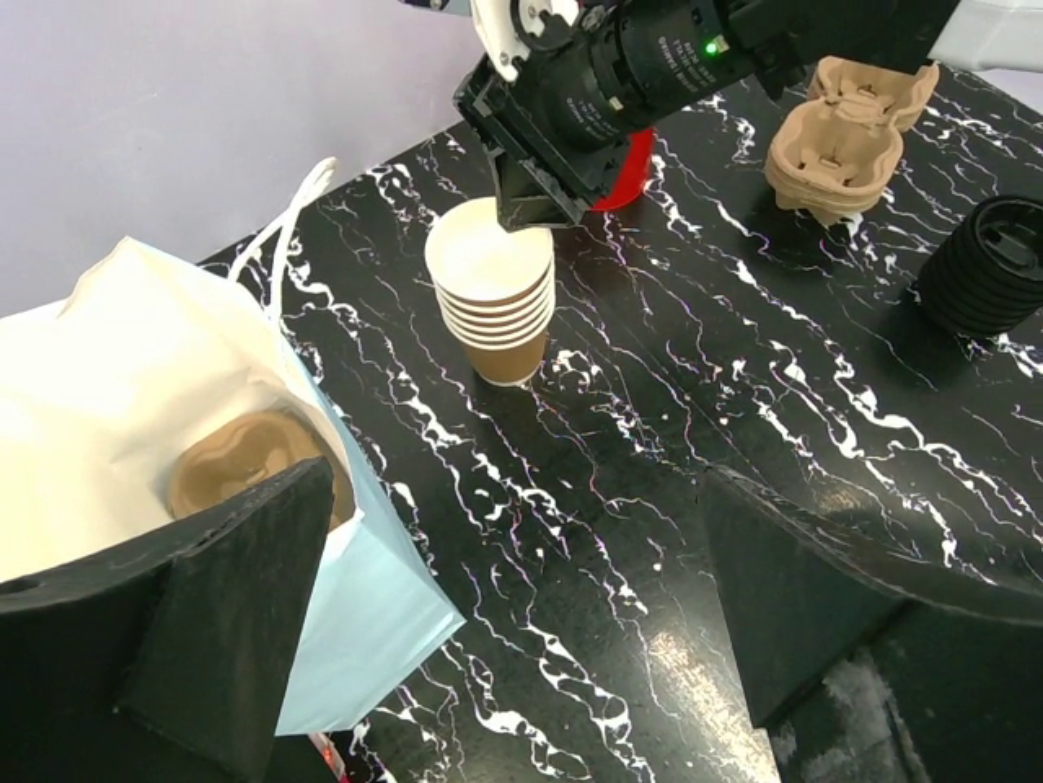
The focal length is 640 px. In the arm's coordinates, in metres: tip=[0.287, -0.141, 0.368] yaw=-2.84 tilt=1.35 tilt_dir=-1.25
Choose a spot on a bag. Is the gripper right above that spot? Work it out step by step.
Bag: at (375, 604)
Going straight down, the gripper lands at: (552, 652)
Error right in the picture ≈ -0.082 m
Error up in the picture ≈ 0.002 m
Picture right, in the arm's axes = (cos(yaw), sin(yaw)) = (cos(-2.84), sin(-2.84)) = (-0.955, -0.297)
Picture up, in the arm's axes = (-sin(yaw), cos(yaw)) = (0.297, -0.955)
Move = error right * picture right + error up * picture up = -0.082 * (-0.955, -0.297) + 0.002 * (0.297, -0.955) = (0.079, 0.022) m
Target = tip + move = (0.287, -0.141) + (0.079, 0.022) = (0.366, -0.119) m
Length of the move = sqrt(0.079^2 + 0.022^2) = 0.082 m
Lined up (within 0.02 m)? 0.082 >= 0.02, so no
